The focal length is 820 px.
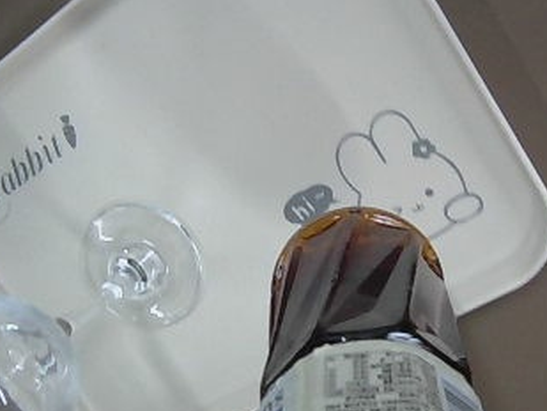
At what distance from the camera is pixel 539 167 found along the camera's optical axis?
0.367m

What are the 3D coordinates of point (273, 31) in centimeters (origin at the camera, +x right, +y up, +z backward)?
(0.0, 8.1, -38.6)

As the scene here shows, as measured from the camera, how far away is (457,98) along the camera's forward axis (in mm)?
368

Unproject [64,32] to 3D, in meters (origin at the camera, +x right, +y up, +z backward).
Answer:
(-0.104, 0.086, -0.420)

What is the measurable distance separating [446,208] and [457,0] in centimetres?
9.4

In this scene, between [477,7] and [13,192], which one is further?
[13,192]

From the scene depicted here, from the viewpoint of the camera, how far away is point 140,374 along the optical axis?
47.0 centimetres

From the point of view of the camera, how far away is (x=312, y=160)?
0.398 m

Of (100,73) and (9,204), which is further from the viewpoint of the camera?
(9,204)

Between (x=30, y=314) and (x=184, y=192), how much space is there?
0.118 meters

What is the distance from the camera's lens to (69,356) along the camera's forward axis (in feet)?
1.096

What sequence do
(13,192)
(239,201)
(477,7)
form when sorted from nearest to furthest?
(477,7) → (239,201) → (13,192)

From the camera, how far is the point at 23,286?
478 millimetres

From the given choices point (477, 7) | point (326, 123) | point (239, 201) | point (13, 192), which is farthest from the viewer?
point (13, 192)

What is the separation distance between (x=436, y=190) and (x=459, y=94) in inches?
1.81

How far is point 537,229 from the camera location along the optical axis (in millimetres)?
369

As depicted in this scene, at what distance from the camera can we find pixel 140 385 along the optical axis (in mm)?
472

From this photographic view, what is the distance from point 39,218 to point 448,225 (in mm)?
225

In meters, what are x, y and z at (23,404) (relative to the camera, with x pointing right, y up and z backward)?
(-0.092, -0.074, -0.304)

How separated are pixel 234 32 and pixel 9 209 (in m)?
0.169

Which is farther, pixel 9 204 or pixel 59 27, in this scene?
pixel 9 204

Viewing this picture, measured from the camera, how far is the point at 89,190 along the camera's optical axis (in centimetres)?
44.4

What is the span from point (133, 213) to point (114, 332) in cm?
7.5
